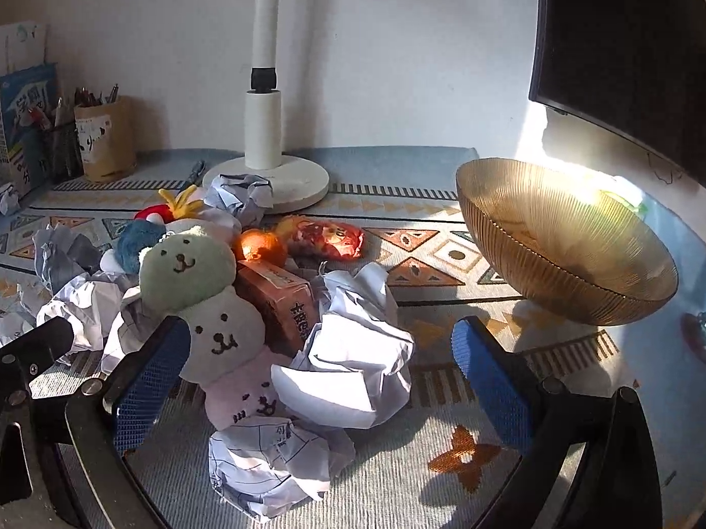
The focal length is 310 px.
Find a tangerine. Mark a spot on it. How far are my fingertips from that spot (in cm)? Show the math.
Where the fingertips would meet: pixel (321, 315), depth: about 12.9 cm
Tangerine: pixel (260, 247), depth: about 20.7 cm
Forward = object depth - fingertip depth = 20.7 - 12.9 = 7.8 cm
Right of the fingertips: about -4.1 cm
Down from the fingertips: about -2.4 cm
Total distance = sqrt(forward^2 + right^2 + down^2) = sqrt(7.8^2 + (-4.1)^2 + (-2.4)^2) = 9.1 cm
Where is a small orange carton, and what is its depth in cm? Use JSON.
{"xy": [283, 301], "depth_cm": 15.7}
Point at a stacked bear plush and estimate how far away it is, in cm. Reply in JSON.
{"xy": [209, 306], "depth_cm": 14.0}
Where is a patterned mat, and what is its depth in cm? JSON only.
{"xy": [422, 468], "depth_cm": 12.1}
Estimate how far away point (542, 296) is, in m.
0.18
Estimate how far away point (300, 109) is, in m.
0.44
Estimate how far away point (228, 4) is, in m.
0.35
